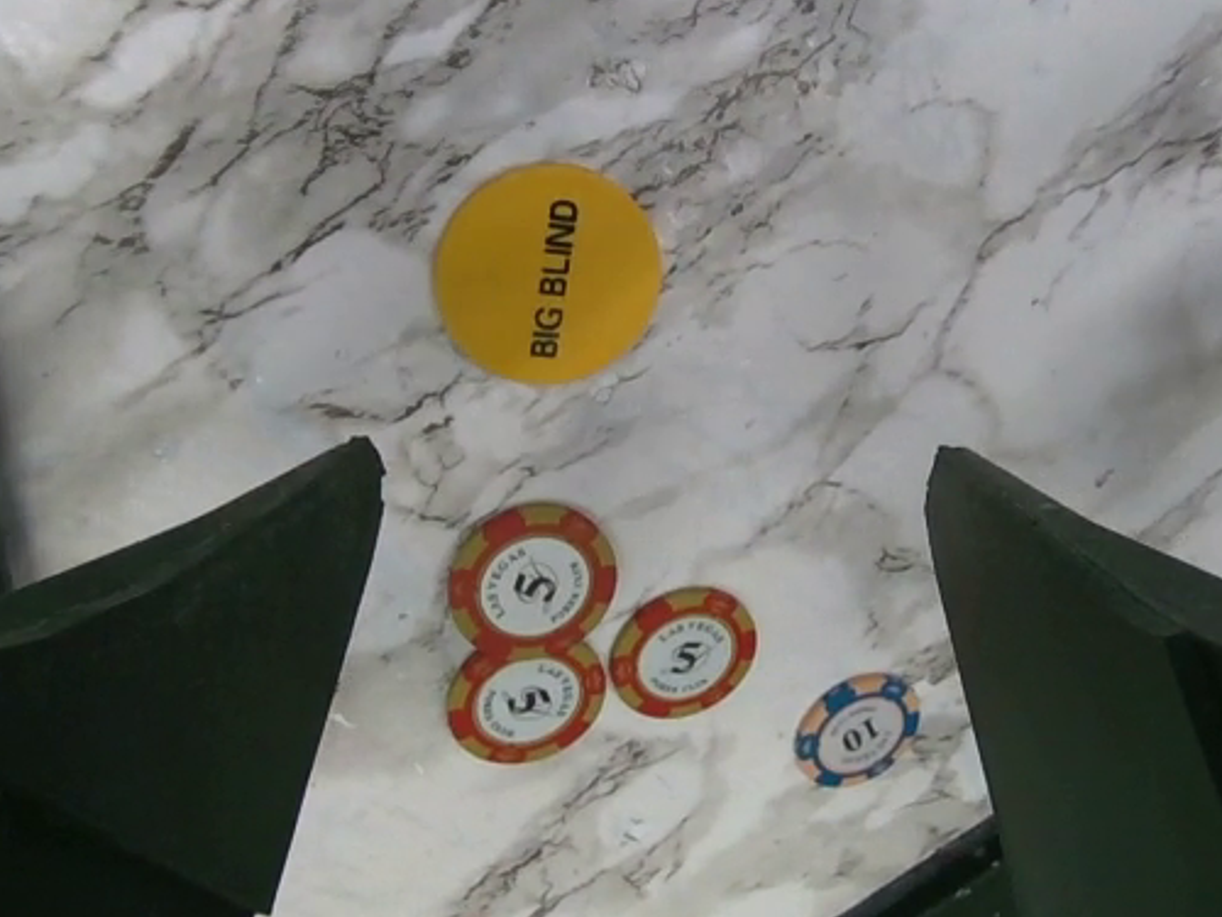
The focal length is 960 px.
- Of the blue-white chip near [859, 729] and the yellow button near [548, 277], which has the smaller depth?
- Of the blue-white chip near [859, 729] and the yellow button near [548, 277], the one in front from the camera's view is the yellow button.
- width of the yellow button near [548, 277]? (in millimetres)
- A grasp on the yellow button near [548, 277] requires a jaw opening of about 48 millimetres.
